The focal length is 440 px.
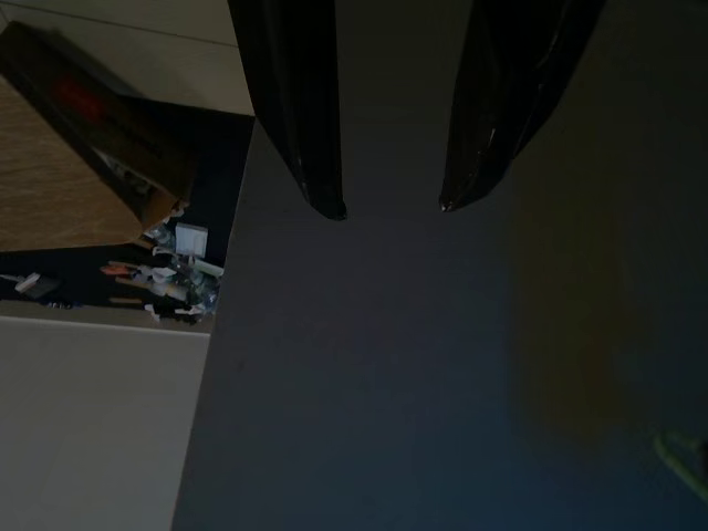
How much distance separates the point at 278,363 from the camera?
30.0 cm

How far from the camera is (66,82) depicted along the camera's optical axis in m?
0.95

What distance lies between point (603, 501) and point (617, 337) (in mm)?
131

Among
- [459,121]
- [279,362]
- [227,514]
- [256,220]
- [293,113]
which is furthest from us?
[256,220]

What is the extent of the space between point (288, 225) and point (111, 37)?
85.6cm

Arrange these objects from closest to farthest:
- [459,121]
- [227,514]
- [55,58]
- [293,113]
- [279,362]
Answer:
[293,113] → [459,121] → [227,514] → [279,362] → [55,58]

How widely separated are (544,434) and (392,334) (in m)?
0.13

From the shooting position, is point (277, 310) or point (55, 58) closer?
point (277, 310)

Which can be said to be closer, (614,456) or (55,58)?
(614,456)

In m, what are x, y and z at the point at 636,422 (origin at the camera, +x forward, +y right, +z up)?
(0.334, 0.207, -0.110)

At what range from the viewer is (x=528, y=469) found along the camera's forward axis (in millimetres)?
300

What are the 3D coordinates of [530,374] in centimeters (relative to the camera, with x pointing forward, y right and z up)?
(33.6, 12.9, -7.5)

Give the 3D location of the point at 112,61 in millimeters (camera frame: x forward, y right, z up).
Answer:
(974, -533, 461)

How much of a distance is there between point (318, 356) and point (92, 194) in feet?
0.55

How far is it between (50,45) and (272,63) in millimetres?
1173

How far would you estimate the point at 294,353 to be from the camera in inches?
12.03

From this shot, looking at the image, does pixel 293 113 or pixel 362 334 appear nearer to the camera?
pixel 293 113

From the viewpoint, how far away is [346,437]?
28.6cm

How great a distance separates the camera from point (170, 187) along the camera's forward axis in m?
1.06

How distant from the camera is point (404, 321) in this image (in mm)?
336

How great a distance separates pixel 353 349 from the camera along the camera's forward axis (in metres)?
0.32

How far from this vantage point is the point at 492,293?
36.5 centimetres

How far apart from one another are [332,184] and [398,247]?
279 mm
